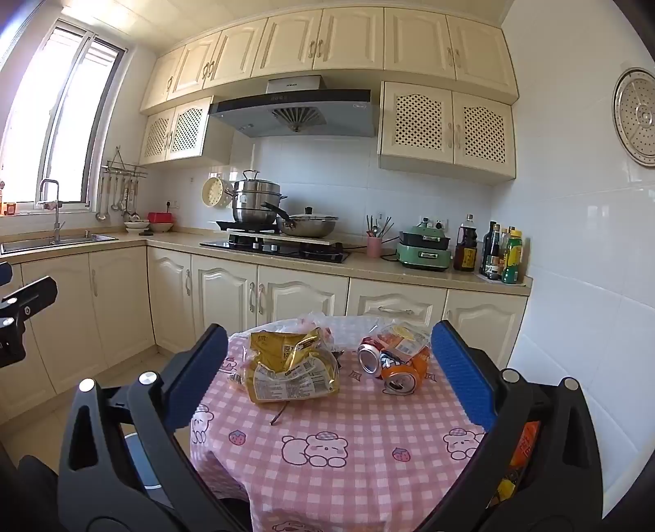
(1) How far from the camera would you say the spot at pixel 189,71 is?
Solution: Approximately 49.0 inches
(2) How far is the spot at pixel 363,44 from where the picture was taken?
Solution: Approximately 39.5 inches
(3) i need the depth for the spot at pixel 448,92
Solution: Approximately 41.5 inches
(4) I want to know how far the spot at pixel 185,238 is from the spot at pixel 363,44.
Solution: Approximately 62.3 inches
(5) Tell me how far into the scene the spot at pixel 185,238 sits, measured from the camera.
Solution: Approximately 57.3 inches
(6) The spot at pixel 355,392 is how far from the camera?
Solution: Approximately 14.3 inches
